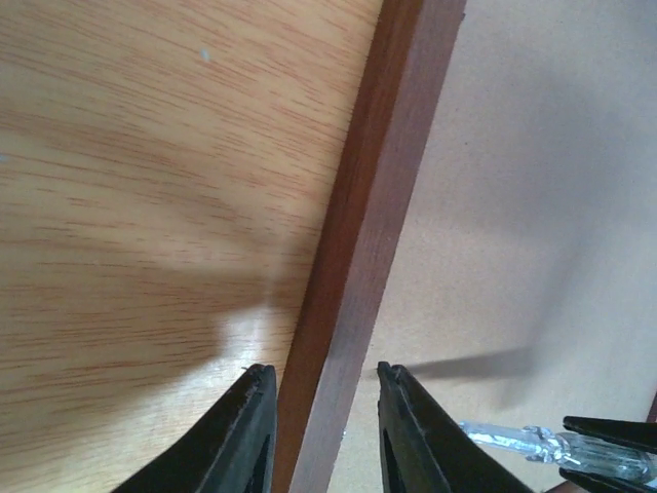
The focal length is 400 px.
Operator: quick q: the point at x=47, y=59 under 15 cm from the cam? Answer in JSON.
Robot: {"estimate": true}
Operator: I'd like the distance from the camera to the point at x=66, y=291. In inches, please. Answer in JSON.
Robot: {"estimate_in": 3.1}
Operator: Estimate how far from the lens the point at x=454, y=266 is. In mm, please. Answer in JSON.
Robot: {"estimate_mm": 145}
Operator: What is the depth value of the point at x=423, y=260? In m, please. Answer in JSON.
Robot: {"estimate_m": 0.134}
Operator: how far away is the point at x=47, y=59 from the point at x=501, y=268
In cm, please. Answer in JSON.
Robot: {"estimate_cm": 15.9}
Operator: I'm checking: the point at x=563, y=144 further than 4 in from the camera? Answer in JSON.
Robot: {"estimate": true}
